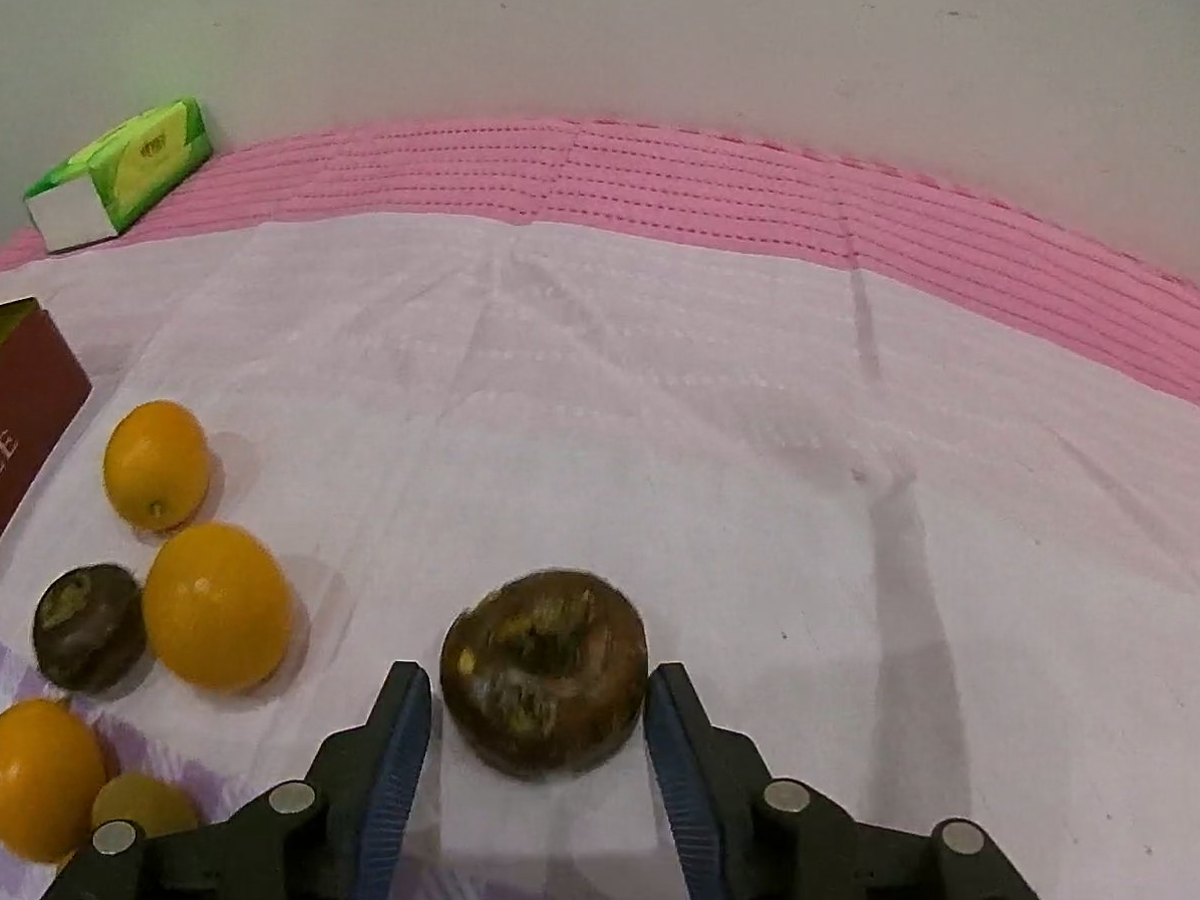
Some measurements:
Which is at a greater distance from the camera, the cloth or the small brown fruit near (142,804)? Return JSON.
=> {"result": "cloth"}
Depth reading at the dark brown fruit near (545,683) (centimetres)? Return JSON.
=> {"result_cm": 10.9}
Looking at the dark brown fruit near (545,683), how wide is it (centimetres)? Return JSON.
=> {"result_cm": 4.0}
